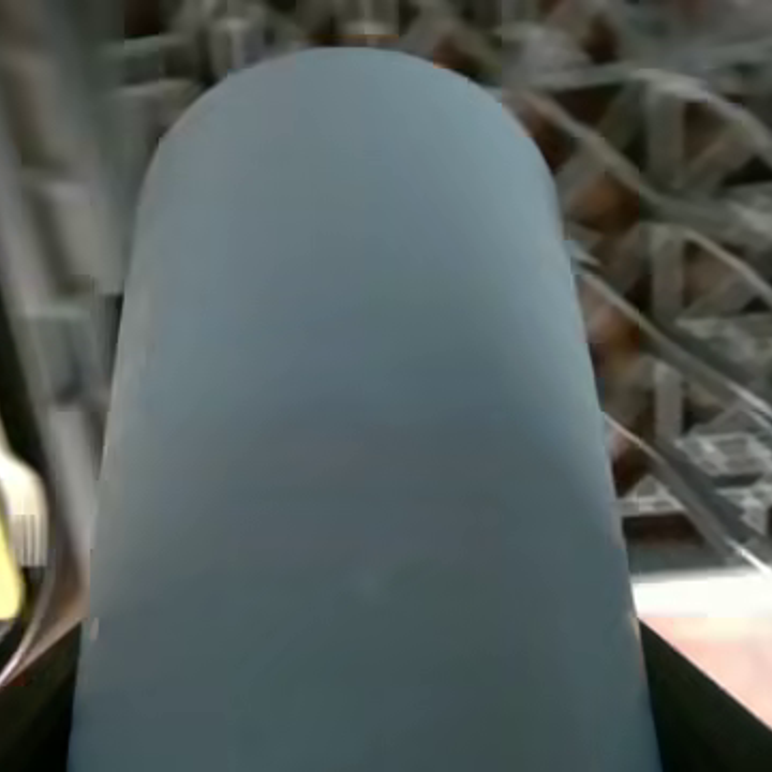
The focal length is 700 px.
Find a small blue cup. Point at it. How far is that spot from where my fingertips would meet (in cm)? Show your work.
Where the fingertips would meet: pixel (356, 639), depth ~ 9.5 cm
Small blue cup: pixel (354, 387), depth ~ 6.8 cm
Forward = object depth - fingertip depth = 6.8 - 9.5 = -2.7 cm
Right of the fingertips ~ 0.0 cm
Down from the fingertips ~ -3.4 cm
Total distance = sqrt(forward**2 + right**2 + down**2) = sqrt((-2.7)**2 + 0.0**2 + (-3.4)**2) = 4.3 cm
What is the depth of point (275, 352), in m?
0.070
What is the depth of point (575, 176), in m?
0.268
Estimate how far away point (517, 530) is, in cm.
6.6
